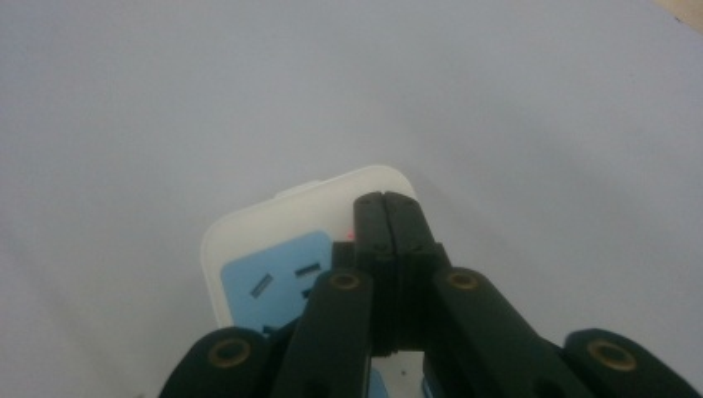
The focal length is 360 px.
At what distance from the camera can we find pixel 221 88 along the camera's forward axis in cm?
16.1

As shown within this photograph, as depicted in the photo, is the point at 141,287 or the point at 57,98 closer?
the point at 141,287

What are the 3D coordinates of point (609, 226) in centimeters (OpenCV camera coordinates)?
(10.8, 1.2, 15.0)

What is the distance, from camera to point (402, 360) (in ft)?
0.272

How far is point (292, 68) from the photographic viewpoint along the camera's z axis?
165mm

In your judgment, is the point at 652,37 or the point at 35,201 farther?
the point at 652,37

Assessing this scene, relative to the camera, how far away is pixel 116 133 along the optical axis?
0.153 metres

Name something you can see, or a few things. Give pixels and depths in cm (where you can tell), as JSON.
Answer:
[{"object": "small red glow", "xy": [352, 234]}, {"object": "power strip", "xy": [274, 249], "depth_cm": 11.2}]

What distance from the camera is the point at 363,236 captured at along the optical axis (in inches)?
3.28

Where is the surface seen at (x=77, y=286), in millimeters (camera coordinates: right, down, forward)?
(-103, 33, 135)

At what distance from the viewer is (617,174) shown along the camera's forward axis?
157 mm

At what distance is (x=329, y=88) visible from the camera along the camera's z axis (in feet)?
0.536

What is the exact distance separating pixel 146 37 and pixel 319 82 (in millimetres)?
84

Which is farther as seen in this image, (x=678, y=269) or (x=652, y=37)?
(x=652, y=37)

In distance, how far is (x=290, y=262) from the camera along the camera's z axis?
0.365 ft

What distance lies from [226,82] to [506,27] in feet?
0.452
